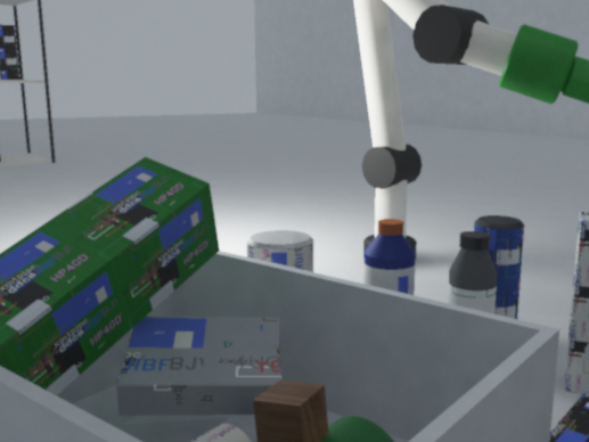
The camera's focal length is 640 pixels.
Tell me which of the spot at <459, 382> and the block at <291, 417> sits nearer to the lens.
The block at <291, 417>
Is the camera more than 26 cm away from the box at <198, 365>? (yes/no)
Yes
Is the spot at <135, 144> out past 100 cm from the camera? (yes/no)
Yes
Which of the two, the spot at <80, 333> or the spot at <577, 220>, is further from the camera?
The spot at <577, 220>
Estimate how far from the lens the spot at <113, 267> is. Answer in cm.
45.1 cm
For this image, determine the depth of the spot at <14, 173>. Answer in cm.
198.5 cm
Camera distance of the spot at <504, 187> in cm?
171.8 cm
